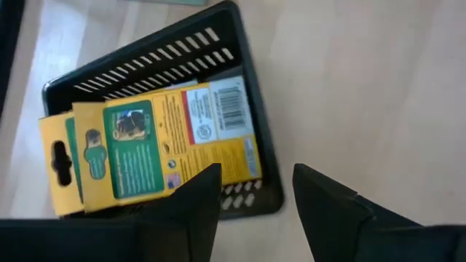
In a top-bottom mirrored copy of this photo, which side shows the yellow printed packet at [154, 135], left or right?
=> left
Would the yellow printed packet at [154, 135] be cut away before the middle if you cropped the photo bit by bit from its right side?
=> no
